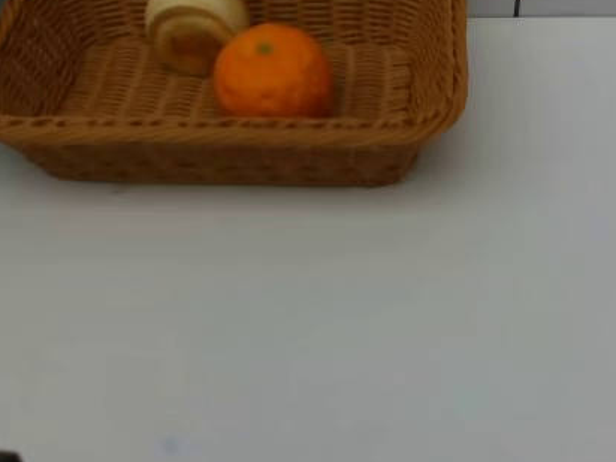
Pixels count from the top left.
Input: Measure the straight-line distance from the spot at pixel x=235, y=380 to the spot at pixel x=449, y=115. Use cm. Tell me briefly.
Output: It comes to 18.1 centimetres.
Input: How far apart are the spot at pixel x=51, y=359 and the spot at pixel x=358, y=305 in real space, point to point (cm)? Tell me briefly.
Output: It's about 16.1 centimetres.
Input: Range to the spot at pixel x=51, y=359 (cm)? Tell me briefly.
Output: 46.9 centimetres.
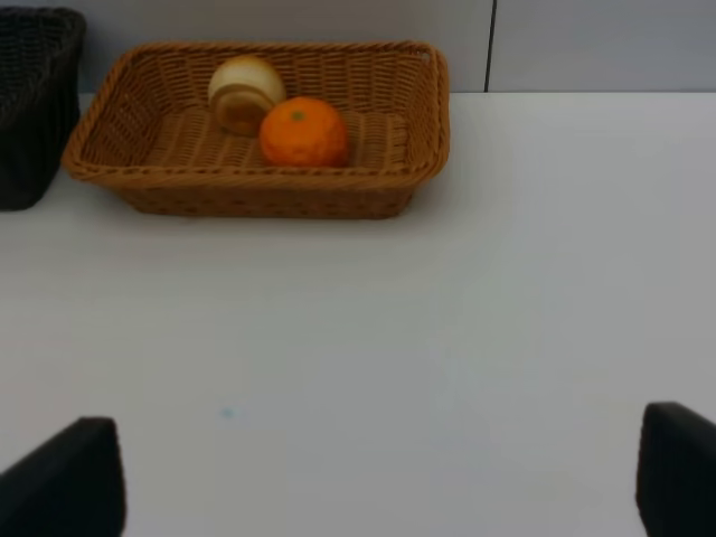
Input: Measure the straight-line distance from the spot at pixel x=367, y=415 to the spot at pixel x=496, y=96. Use cm. Tell me briefly.
Output: It comes to 37.8 centimetres.
Input: How far apart are the spot at pixel x=226, y=179 and the spot at pixel x=410, y=119 in real space, point to point (cm)? Tell me briefly.
Output: It's about 20.2 centimetres.
Input: Range to the spot at pixel x=502, y=448 (cm)? Tell me briefly.
Output: 40.0 centimetres.
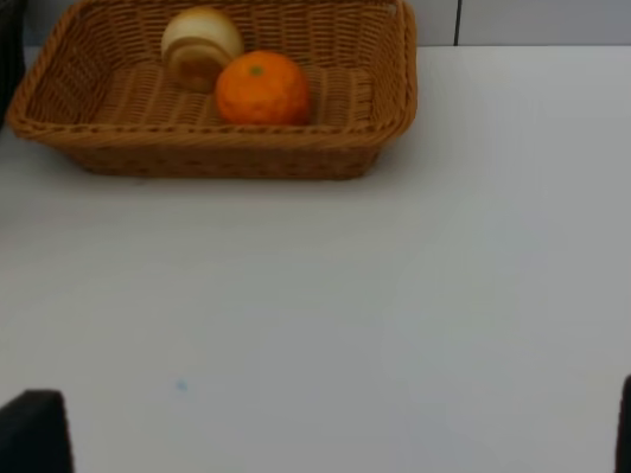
Input: Measure the straight-line distance from the spot at pixel x=346, y=190 to the spot at pixel x=617, y=168. Use cm. Tell me briefly.
Output: It comes to 20.2 centimetres.
Input: How far apart are the spot at pixel x=478, y=206 and the spot at pixel x=55, y=1 in real space, point to point (cm)? Tell me briefly.
Output: It's about 43.0 centimetres.
Input: Range to the spot at pixel x=414, y=283 (cm)? Tell me briefly.
Output: 47.1 centimetres.
